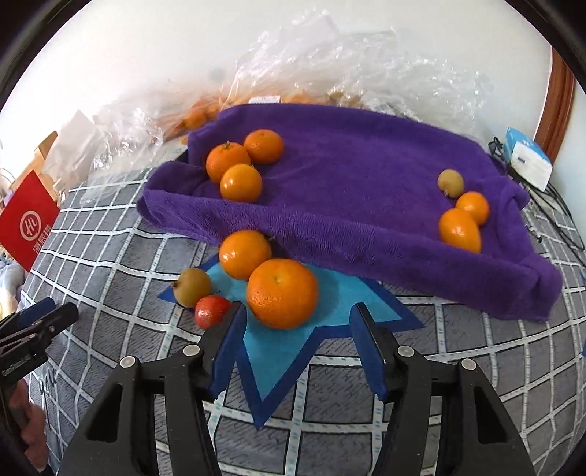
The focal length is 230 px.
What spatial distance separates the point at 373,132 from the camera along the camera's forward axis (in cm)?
23.9

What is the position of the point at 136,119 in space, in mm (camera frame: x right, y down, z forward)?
(-259, -210, 250)

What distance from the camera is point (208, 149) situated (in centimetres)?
21.2

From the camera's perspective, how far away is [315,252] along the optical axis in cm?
13.7

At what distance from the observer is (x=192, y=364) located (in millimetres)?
65

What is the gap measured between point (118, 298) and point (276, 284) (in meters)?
0.135

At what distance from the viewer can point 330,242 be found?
127 millimetres

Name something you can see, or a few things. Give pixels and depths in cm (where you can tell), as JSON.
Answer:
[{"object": "blue star-shaped mat", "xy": [289, 350], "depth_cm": 11.7}, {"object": "small red fruit", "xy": [212, 311], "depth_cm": 11.4}, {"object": "blue-and-white tissue pack", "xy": [528, 157]}, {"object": "yellow-brown round fruit", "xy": [192, 287], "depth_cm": 12.3}, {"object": "small yellow-brown fruit", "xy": [449, 181], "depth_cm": 16.7}, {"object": "purple towel", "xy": [366, 190], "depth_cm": 18.5}]

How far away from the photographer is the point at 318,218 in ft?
0.405

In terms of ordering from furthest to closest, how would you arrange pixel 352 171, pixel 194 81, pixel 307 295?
1. pixel 194 81
2. pixel 352 171
3. pixel 307 295

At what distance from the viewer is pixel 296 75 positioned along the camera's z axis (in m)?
0.282

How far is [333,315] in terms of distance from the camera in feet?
0.420

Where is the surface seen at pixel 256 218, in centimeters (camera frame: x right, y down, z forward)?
(-2.5, -1.9, 13.3)

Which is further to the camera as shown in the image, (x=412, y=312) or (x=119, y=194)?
(x=119, y=194)

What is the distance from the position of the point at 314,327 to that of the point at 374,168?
0.532 ft

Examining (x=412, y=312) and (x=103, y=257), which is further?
(x=103, y=257)

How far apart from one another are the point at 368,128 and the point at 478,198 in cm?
15.8

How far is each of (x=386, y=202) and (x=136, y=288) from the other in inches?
8.44
